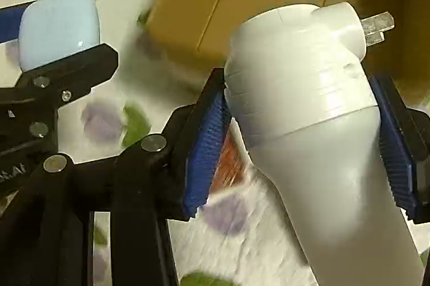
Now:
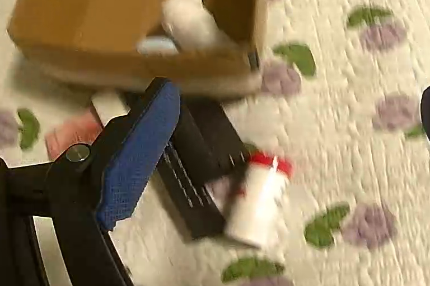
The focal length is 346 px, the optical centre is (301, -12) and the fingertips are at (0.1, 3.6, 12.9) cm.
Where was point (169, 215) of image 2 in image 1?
[289, 235]
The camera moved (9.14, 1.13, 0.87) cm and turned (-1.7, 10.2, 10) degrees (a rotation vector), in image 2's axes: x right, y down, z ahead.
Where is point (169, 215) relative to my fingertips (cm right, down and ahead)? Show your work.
Match in image 1: (289, 235)
Lens distortion: too large to triangulate
Depth by eye: about 22.2 cm
Right of the camera: about -10.7 cm
Down from the camera: about 18.5 cm
From the fingertips = (right, down, depth) - fingertips = (-10.7, 18.5, 22.2) - (0.1, 3.6, 12.9) = (-10.8, 14.9, 9.3) cm
Between the fingers? no
